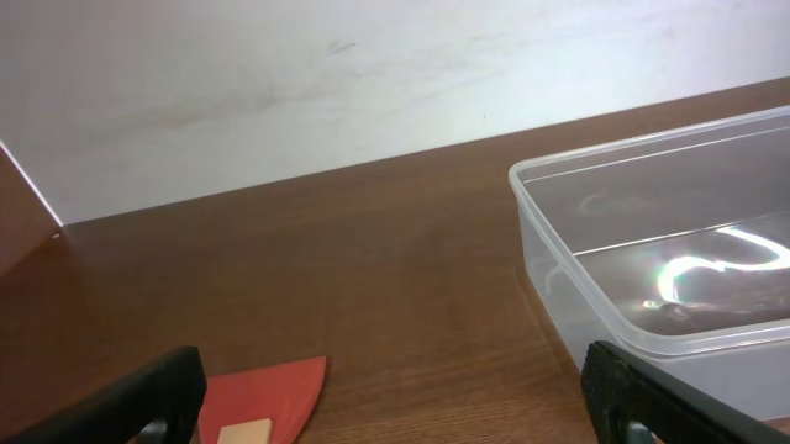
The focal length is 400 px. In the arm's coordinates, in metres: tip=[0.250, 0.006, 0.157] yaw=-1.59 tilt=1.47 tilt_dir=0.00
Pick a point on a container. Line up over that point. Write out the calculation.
Container: pixel (654, 211)
Where the gripper would land: below the image
Error right in the image ≈ 0.198 m
Error up in the image ≈ 0.229 m
Image right, in the arm's axes = (cos(yaw), sin(yaw)) = (cos(-1.59), sin(-1.59)) = (-0.019, -1.000)
Image up, in the arm's axes = (-sin(yaw), cos(yaw)) = (1.000, -0.019)
Move = error right × image right + error up × image up = 0.198 × (-0.019, -1.000) + 0.229 × (1.000, -0.019) = (0.225, -0.202) m
Goal = tip + move = (0.250, 0.006) + (0.225, -0.202) = (0.475, -0.196) m
Length of the move = √(0.225² + (-0.202)²) = 0.302 m
Lined up to begin with (within 0.02 m)? 0.302 ≥ 0.02, so no
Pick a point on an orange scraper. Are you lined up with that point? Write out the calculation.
Orange scraper: pixel (273, 392)
Where the gripper would land: below the image
Error right in the image ≈ -0.119 m
Error up in the image ≈ 0.114 m
Image right, in the arm's axes = (cos(yaw), sin(yaw)) = (cos(-1.59), sin(-1.59)) = (-0.019, -1.000)
Image up, in the arm's axes = (-sin(yaw), cos(yaw)) = (1.000, -0.019)
Move = error right × image right + error up × image up = -0.119 × (-0.019, -1.000) + 0.114 × (1.000, -0.019) = (0.116, 0.117) m
Goal = tip + move = (0.250, 0.006) + (0.116, 0.117) = (0.366, 0.123) m
Length of the move = √(0.116² + 0.117²) = 0.165 m
Lined up (within 0.02 m)? 0.165 ≥ 0.02, so no
